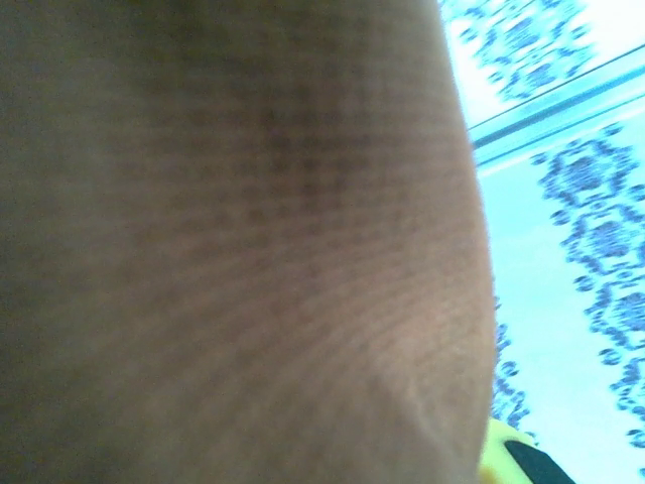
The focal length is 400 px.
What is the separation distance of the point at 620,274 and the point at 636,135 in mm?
114

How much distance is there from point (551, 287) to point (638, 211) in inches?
3.47

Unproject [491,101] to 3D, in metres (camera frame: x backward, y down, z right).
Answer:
(-0.336, -0.124, 0.144)

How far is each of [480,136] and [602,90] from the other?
0.317 feet

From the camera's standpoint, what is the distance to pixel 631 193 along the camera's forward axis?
12.44 inches

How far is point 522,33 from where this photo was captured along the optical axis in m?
0.267

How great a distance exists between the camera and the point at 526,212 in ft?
1.200

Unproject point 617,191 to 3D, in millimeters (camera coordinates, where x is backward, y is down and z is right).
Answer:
(-322, -45, 242)

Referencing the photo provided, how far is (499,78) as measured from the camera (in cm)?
30.8

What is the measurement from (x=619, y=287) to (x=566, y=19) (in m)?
0.206

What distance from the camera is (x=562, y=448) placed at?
32.5 centimetres

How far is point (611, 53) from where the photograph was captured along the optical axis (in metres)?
0.298

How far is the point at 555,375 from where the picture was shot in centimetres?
33.4

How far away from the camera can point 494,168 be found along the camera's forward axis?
38.6 cm

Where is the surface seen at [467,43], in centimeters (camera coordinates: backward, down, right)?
(-26.9, -13.8, 9.9)

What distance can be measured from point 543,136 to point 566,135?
0.72 inches

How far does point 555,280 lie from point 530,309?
33mm

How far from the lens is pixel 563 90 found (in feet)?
1.055
